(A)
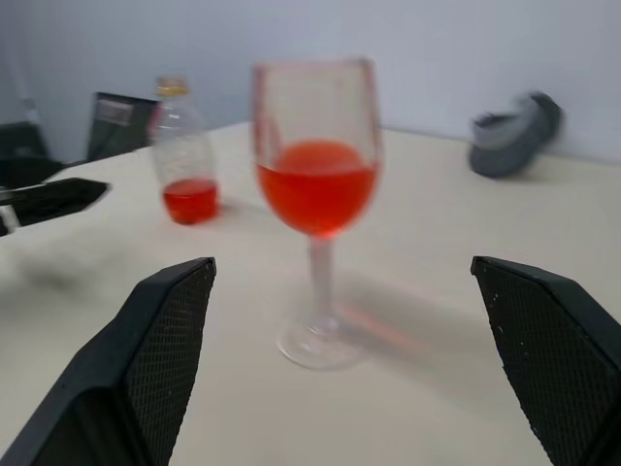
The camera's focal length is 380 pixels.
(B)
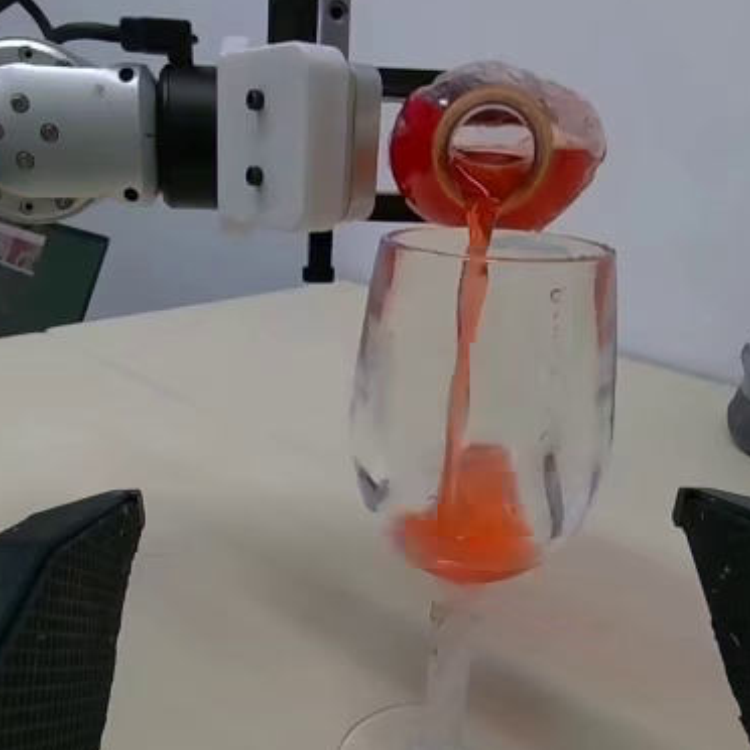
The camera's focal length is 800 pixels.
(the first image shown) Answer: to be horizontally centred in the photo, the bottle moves right.
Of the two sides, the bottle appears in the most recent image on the right.
